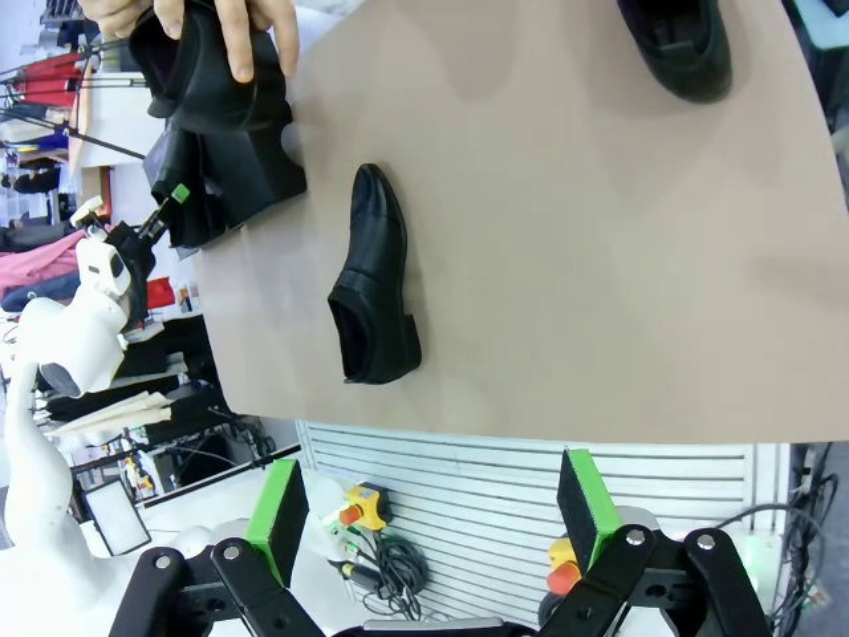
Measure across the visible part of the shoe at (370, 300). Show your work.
Real span: about 26.2 cm
Edge pixels: (355, 175), (381, 382)
Span in pixels = sqrt((381 - 355)^2 + (382 - 175)^2) = 209 px
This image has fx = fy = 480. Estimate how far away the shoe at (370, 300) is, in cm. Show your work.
Distance from the camera = focal length * real span / span in pixels = 480 * 26.2 / 209 = 60.2 cm
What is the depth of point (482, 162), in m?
0.492
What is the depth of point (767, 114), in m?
0.292
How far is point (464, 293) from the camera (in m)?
0.548
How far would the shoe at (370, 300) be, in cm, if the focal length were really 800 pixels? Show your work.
Distance from the camera = focal length * real span / span in pixels = 800 * 26.2 / 209 = 100.3 cm
